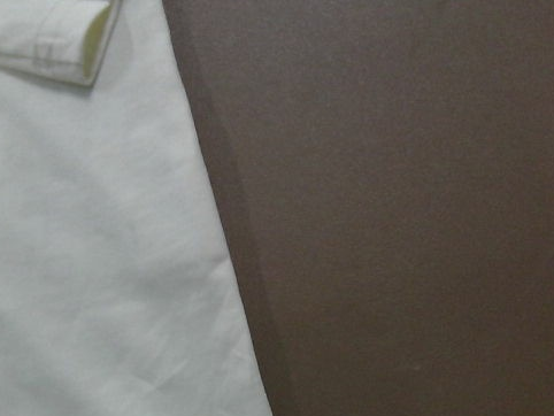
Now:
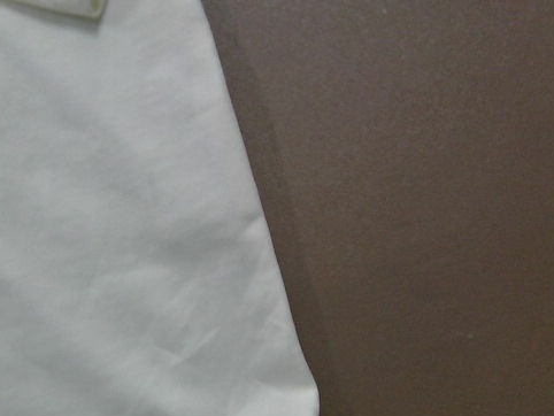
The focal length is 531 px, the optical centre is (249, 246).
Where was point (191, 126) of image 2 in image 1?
[168, 179]
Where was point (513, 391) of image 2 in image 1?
out of view
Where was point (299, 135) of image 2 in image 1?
[263, 186]
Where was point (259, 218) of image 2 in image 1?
[225, 260]
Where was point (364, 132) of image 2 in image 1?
[321, 185]
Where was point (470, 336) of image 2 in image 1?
[416, 369]
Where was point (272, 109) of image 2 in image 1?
[240, 164]
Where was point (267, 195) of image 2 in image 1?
[234, 240]
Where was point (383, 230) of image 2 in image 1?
[337, 271]
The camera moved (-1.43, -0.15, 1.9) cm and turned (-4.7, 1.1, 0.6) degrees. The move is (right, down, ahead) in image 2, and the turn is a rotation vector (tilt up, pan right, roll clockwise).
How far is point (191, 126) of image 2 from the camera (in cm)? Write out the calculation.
Same point in image 1: (168, 179)
Lens distortion: small
Corrected for the turn = (168, 179) rotated by (4.7, -1.1, -0.6) degrees = (155, 135)
Shift in x = 155 - 191 = -36 px
Pixels from centre = 155 - 249 = -94 px
Depth = (focal length × move right - pixels from centre × move ahead) / shift = (531 × (-1.43) - (-94) × 1.9) / (-36) = (-759.33 - (-178.6)) / (-36) = -580.73 / (-36) = 16.1 cm
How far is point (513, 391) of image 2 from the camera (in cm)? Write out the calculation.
Same point in image 1: out of view, so can't triangulate
Estimated depth ≈ 15.7 cm
